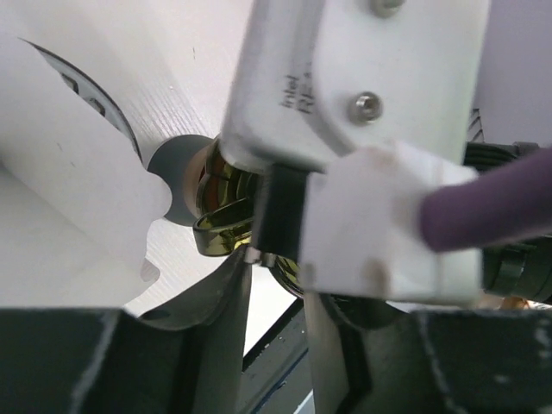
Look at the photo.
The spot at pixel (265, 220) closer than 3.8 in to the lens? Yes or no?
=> yes
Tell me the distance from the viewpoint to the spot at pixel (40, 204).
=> 6.3 in
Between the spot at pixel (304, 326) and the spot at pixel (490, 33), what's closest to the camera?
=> the spot at pixel (304, 326)
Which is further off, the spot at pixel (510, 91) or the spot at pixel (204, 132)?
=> the spot at pixel (510, 91)
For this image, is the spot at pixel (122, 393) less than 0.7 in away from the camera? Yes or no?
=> no
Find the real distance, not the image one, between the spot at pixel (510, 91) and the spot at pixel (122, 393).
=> 30.1 in
